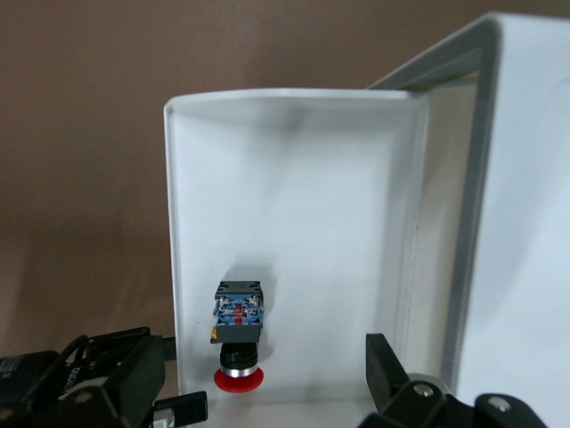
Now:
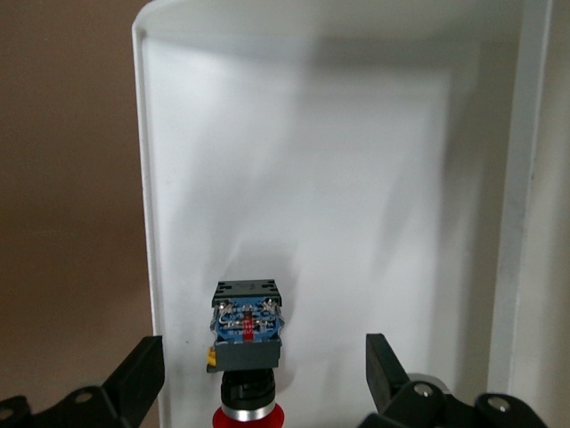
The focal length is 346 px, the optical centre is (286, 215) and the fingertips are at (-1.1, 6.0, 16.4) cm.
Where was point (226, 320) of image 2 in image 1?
[224, 309]
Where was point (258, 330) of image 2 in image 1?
[245, 316]
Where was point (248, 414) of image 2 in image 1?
[238, 372]
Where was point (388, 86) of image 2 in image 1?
[347, 144]
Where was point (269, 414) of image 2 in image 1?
[253, 373]
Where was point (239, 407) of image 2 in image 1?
[231, 367]
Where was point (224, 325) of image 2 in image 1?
[223, 312]
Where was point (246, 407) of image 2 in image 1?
[236, 367]
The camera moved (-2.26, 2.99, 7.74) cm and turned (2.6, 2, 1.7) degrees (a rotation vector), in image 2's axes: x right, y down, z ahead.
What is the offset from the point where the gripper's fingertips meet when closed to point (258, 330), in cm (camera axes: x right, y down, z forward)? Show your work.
Same point in image 1: (245, 316)
Lens distortion: small
With the camera's turn undone = (245, 316) rotated by (-2.6, -2, -1.7) degrees = (235, 335)
Parallax in x = 235 - 258 = -23 px
Pixels from centre = 235 - 286 = -51 px
Depth = (focal length · move right - pixels from centre · move ahead) / parallax = (346 · (-2.26) - (-51) · 7.74) / (-23) = (-781.96 - (-394.74)) / (-23) = -387.22 / (-23) = 16.8 cm
Right of the camera = (x - centre x) · depth / focal length = (258 - 286) · 16.8 / 346 = -1.4 cm
Down from the camera = (y - centre y) · depth / focal length = (330 - 215) · 16.8 / 346 = 5.6 cm
From the fingertips = (right, down, depth) - fingertips = (-1.4, 5.6, 16.8) - (-1.1, 6.0, 16.4) = (-0.3, -0.4, 0.4) cm
Between the fingers? yes
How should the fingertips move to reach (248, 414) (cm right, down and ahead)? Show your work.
Same point in image 1: (238, 372)
Lens distortion: small
With the camera's turn undone = (238, 372) rotated by (-2.6, -2, -1.7) degrees = (229, 394)
Parallax in y = 394 - 414 = -20 px
Pixels from centre = 394 - 215 = 179 px
Depth = (focal length · move down - pixels from centre · move ahead) / parallax = (346 · 2.99 - 179 · 7.74) / (-20) = (1034.54 - 1385.46) / (-20) = -350.92 / (-20) = 17.5 cm
Right of the camera = (x - centre x) · depth / focal length = (248 - 286) · 17.5 / 346 = -1.9 cm
Down from the camera = (y - centre y) · depth / focal length = (414 - 215) · 17.5 / 346 = 10.1 cm
From the fingertips = (right, down, depth) - fingertips = (-1.9, 10.1, 17.5) - (-1.1, 6.0, 16.4) = (-0.8, 4.1, 1.1) cm
Between the fingers? no
